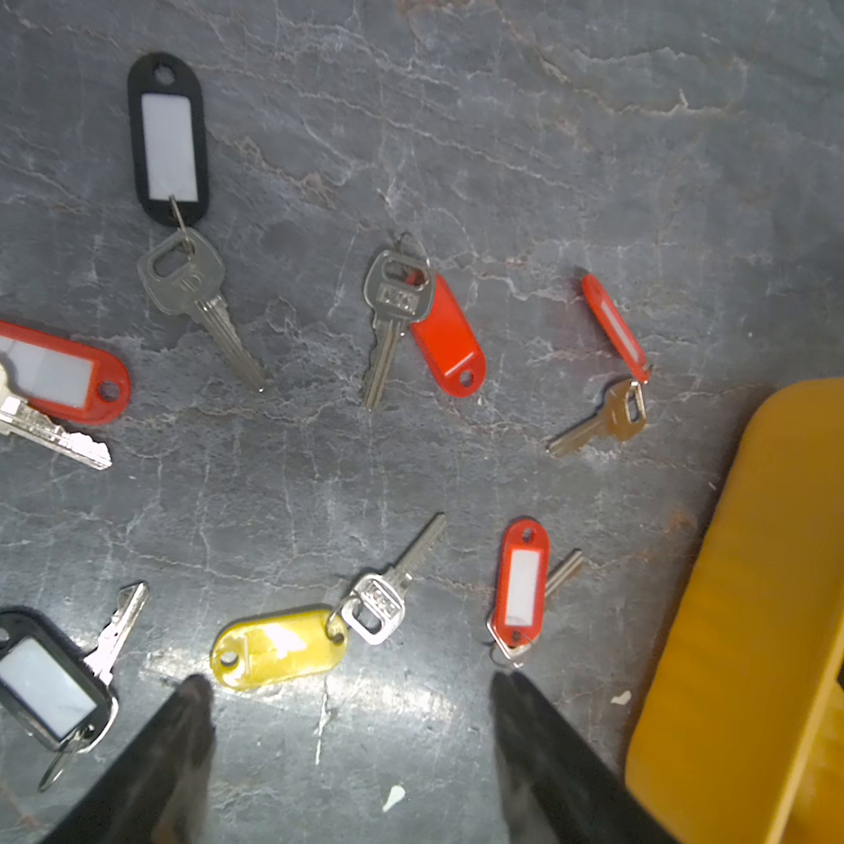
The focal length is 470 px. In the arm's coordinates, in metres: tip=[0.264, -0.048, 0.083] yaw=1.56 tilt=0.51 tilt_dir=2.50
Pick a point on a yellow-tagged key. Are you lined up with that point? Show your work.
Yellow-tagged key: at (274, 648)
Going straight down, the gripper lands at: (283, 560)
Gap right in the image ~ -0.004 m
Gap up in the image ~ -0.029 m
Image right, in the arm's axes = (cos(yaw), sin(yaw)) = (cos(1.56), sin(1.56)) = (0.011, 1.000)
Image up, in the arm's axes = (-sin(yaw), cos(yaw)) = (-1.000, 0.011)
Move = gap right * image right + gap up * image up = -0.004 * (0.011, 1.000) + (-0.029) * (-1.000, 0.011) = (0.029, -0.004) m
Goal = tip + move = (0.264, -0.048) + (0.029, -0.004) = (0.293, -0.052) m
Length of the move = sqrt(0.029**2 + (-0.004)**2) = 0.029 m
Lined up (within 0.02 m)? 0.029 >= 0.02, so no
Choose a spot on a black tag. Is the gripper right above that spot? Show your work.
Black tag: at (162, 77)
Going straight down, the gripper lands at: (283, 560)
Gap right in the image ~ -0.037 m
Gap up in the image ~ 0.149 m
Image right, in the arm's axes = (cos(yaw), sin(yaw)) = (cos(1.56), sin(1.56)) = (0.011, 1.000)
Image up, in the arm's axes = (-sin(yaw), cos(yaw)) = (-1.000, 0.011)
Move = gap right * image right + gap up * image up = -0.037 * (0.011, 1.000) + 0.149 * (-1.000, 0.011) = (-0.149, -0.035) m
Goal = tip + move = (0.264, -0.048) + (-0.149, -0.035) = (0.115, -0.083) m
Length of the move = sqrt((-0.149)**2 + (-0.035)**2) = 0.153 m
Lined up (within 0.02 m)? 0.153 >= 0.02, so no
